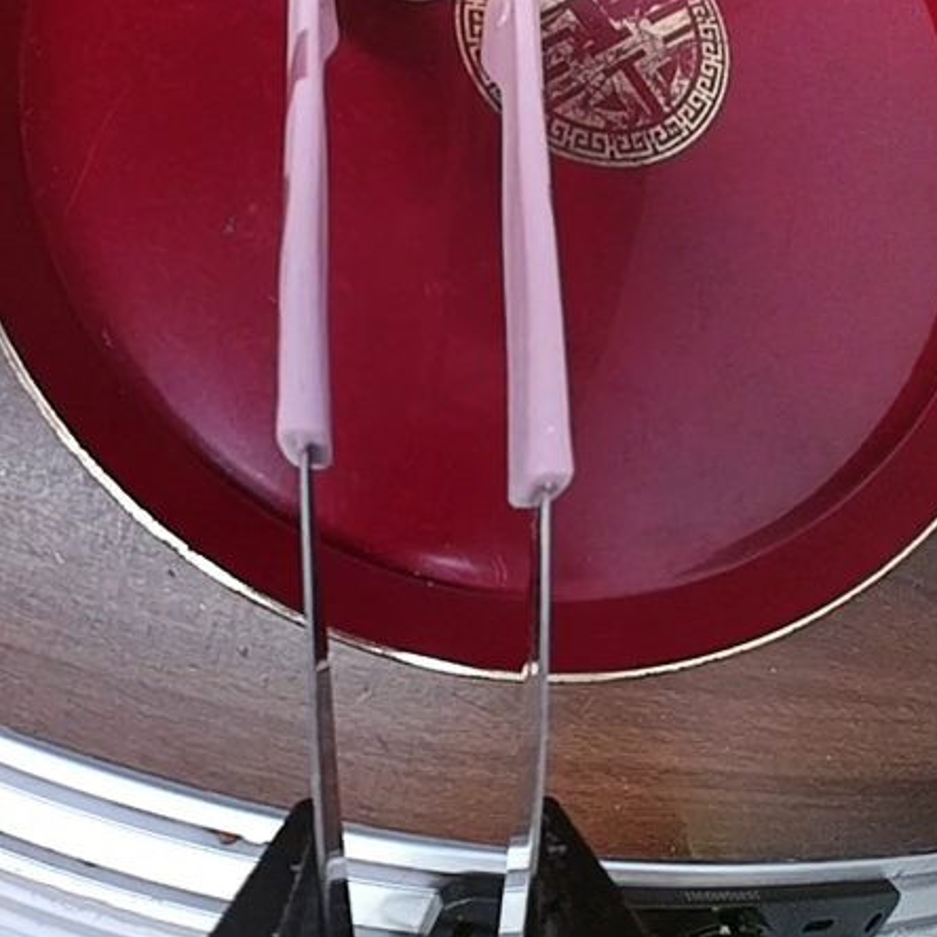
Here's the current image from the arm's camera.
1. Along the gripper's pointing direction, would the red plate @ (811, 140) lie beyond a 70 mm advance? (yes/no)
yes
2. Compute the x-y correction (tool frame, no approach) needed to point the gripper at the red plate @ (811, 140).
right by 102 mm, up by 98 mm
